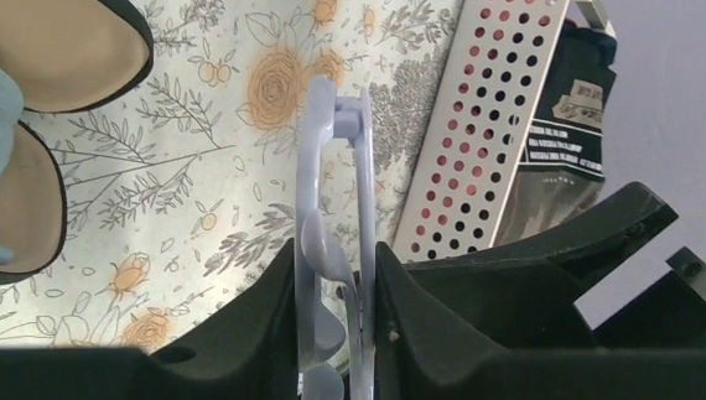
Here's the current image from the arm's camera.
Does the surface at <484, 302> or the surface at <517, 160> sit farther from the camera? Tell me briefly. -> The surface at <517, 160>.
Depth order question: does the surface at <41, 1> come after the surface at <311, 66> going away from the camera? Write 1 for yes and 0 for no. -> 0
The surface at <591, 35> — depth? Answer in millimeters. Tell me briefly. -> About 466 mm.
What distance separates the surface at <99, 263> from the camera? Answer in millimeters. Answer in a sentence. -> That's 228 mm.
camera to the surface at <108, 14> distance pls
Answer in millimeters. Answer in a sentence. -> Its depth is about 148 mm.
